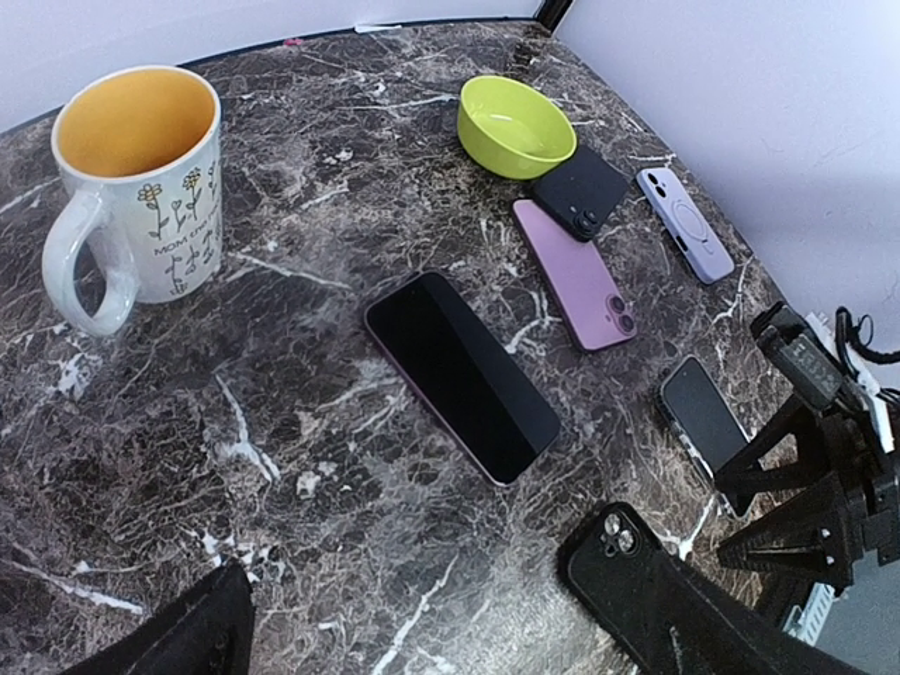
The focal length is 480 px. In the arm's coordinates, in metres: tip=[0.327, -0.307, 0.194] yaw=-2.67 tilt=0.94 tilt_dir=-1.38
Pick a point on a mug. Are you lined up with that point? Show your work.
Mug: at (135, 137)
Where the gripper would land if lowered vertically: (332, 576)
Offset right in the image ~ -0.151 m
Offset up in the image ~ 0.214 m
Image right, in the arm's axes = (cos(yaw), sin(yaw)) = (cos(-2.67), sin(-2.67)) = (-0.891, -0.454)
Image up, in the arm's axes = (-sin(yaw), cos(yaw)) = (0.454, -0.891)
Move = offset right * image right + offset up * image up = -0.151 * (-0.891, -0.454) + 0.214 * (0.454, -0.891) = (0.232, -0.122) m
New position = tip + move = (0.327, -0.307) + (0.232, -0.122) = (0.559, -0.429) m
Distance to move = sqrt(0.232**2 + (-0.122)**2) = 0.262 m
Lined up (within 0.02 m)? 0.262 >= 0.02, so no
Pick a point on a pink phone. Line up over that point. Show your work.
Pink phone: at (595, 310)
Where the gripper would land if lowered vertically: (332, 576)
Offset right in the image ~ 0.197 m
Offset up in the image ~ 0.201 m
Image right, in the arm's axes = (cos(yaw), sin(yaw)) = (cos(-2.67), sin(-2.67)) = (-0.891, -0.454)
Image up, in the arm's axes = (-sin(yaw), cos(yaw)) = (0.454, -0.891)
Move = offset right * image right + offset up * image up = 0.197 * (-0.891, -0.454) + 0.201 * (0.454, -0.891) = (-0.084, -0.269) m
New position = tip + move = (0.327, -0.307) + (-0.084, -0.269) = (0.243, -0.576) m
Distance to move = sqrt((-0.084)**2 + (-0.269)**2) = 0.282 m
Lined up before the move (within 0.02 m)? 0.282 >= 0.02, so no
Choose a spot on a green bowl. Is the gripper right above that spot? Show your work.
Green bowl: at (516, 134)
Where the gripper would land if lowered vertically: (332, 576)
Offset right in the image ~ 0.137 m
Offset up in the image ~ 0.381 m
Image right, in the arm's axes = (cos(yaw), sin(yaw)) = (cos(-2.67), sin(-2.67)) = (-0.891, -0.454)
Image up, in the arm's axes = (-sin(yaw), cos(yaw)) = (0.454, -0.891)
Move = offset right * image right + offset up * image up = 0.137 * (-0.891, -0.454) + 0.381 * (0.454, -0.891) = (0.051, -0.402) m
New position = tip + move = (0.327, -0.307) + (0.051, -0.402) = (0.378, -0.709) m
Distance to move = sqrt(0.051**2 + (-0.402)**2) = 0.405 m
Lined up (within 0.02 m)? 0.405 >= 0.02, so no
